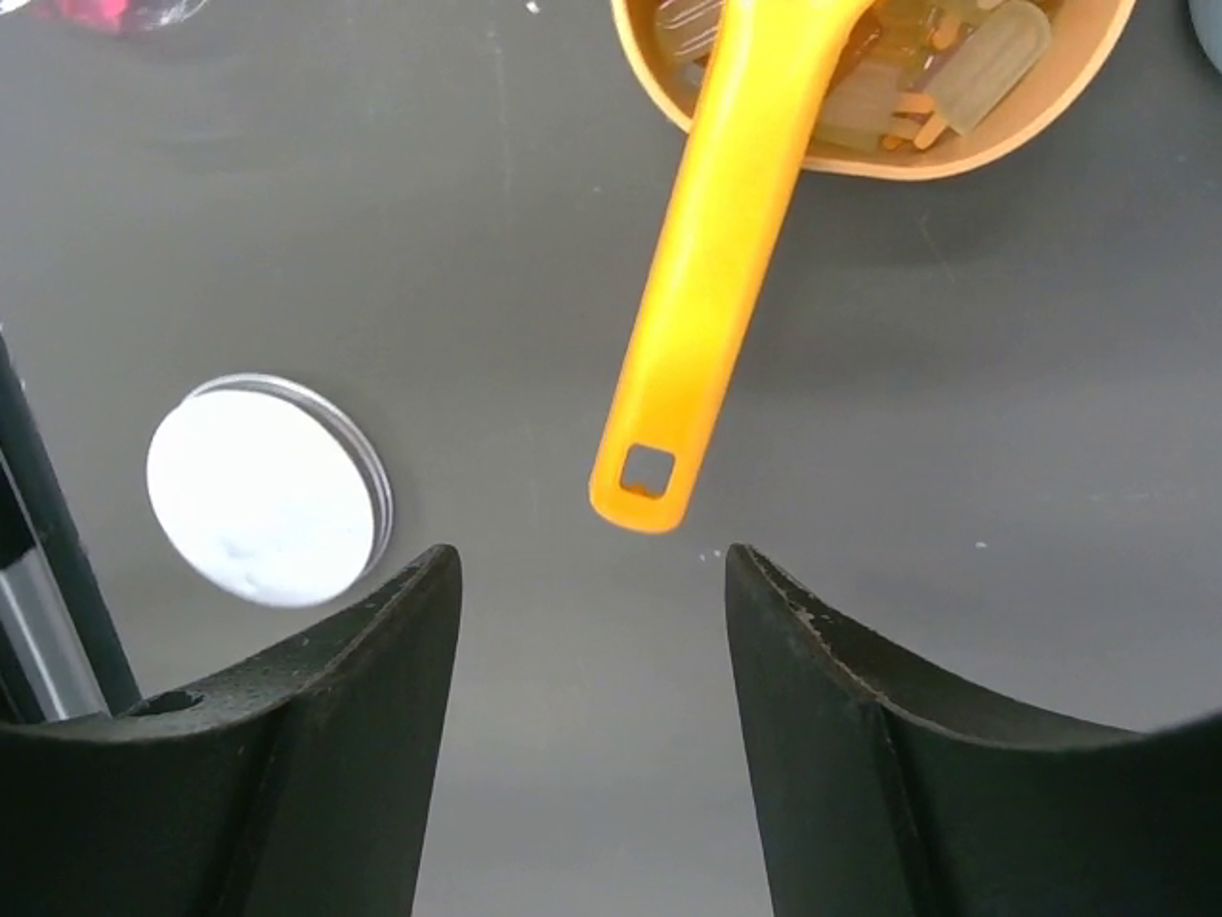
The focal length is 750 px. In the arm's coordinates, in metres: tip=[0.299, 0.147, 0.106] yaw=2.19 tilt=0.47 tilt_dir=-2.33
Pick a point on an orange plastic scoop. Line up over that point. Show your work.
Orange plastic scoop: pixel (778, 48)
Going straight down, the gripper lands at: (602, 518)
Gap right in the image ~ 0.030 m
Gap up in the image ~ 0.094 m
Image right, in the arm's axes = (cos(yaw), sin(yaw)) = (cos(2.19), sin(2.19)) = (-0.580, 0.814)
Image up, in the arm's axes = (-sin(yaw), cos(yaw)) = (-0.814, -0.580)
Move = gap right * image right + gap up * image up = 0.030 * (-0.580, 0.814) + 0.094 * (-0.814, -0.580) = (-0.094, -0.030) m
Goal = tip + move = (0.299, 0.147) + (-0.094, -0.030) = (0.205, 0.117) m
Length of the move = sqrt((-0.094)**2 + (-0.030)**2) = 0.099 m
Lined up before the move (within 0.02 m)? 0.099 >= 0.02, so no
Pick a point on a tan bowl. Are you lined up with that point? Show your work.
Tan bowl: pixel (1075, 65)
Going straight down, the gripper lands at: (602, 518)
Gap right in the image ~ 0.093 m
Gap up in the image ~ 0.093 m
Image right, in the arm's axes = (cos(yaw), sin(yaw)) = (cos(2.19), sin(2.19)) = (-0.580, 0.814)
Image up, in the arm's axes = (-sin(yaw), cos(yaw)) = (-0.814, -0.580)
Move = gap right * image right + gap up * image up = 0.093 * (-0.580, 0.814) + 0.093 * (-0.814, -0.580) = (-0.130, 0.022) m
Goal = tip + move = (0.299, 0.147) + (-0.130, 0.022) = (0.169, 0.169) m
Length of the move = sqrt((-0.130)**2 + 0.022**2) = 0.132 m
Lined up (within 0.02 m)? 0.132 >= 0.02, so no
